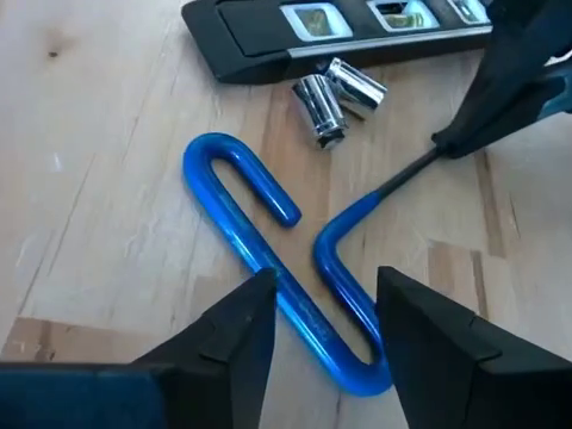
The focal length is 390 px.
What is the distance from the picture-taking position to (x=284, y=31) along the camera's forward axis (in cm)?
16.6

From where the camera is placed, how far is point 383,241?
0.492 feet

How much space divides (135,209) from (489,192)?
158 millimetres

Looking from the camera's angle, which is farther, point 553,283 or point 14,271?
point 553,283

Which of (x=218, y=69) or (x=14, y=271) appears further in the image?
(x=218, y=69)

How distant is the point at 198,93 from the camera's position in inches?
6.04

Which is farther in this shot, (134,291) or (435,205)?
(435,205)

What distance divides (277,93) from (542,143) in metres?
0.16

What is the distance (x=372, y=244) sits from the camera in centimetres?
14.8

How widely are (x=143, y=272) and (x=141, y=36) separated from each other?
9.9cm

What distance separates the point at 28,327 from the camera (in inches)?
4.00

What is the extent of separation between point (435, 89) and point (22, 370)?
0.22 meters

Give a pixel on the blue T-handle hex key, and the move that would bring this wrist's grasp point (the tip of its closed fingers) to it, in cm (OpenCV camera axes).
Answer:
[268, 257], offset (-1.8, -0.6, 1.7)

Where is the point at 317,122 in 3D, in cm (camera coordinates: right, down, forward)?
(1.3, -3.6, 15.3)

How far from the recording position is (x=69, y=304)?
107 mm

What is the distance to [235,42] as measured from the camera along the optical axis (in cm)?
15.6

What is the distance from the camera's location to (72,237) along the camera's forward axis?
0.12m

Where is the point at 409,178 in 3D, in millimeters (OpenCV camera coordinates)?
(54, -16, 168)
